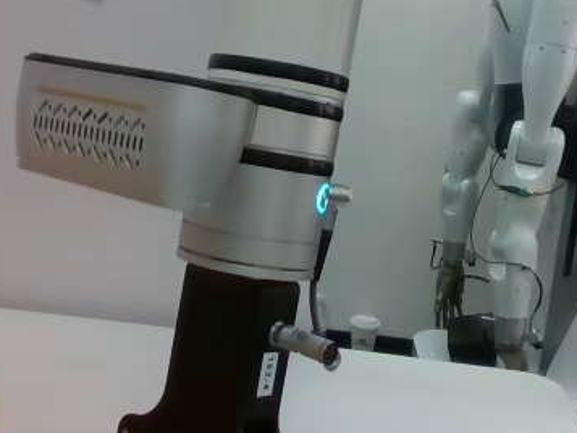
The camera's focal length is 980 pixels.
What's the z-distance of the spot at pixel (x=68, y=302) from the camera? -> ~817 mm
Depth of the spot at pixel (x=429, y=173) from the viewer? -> ~2610 mm
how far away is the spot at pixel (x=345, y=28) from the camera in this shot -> ~398 mm
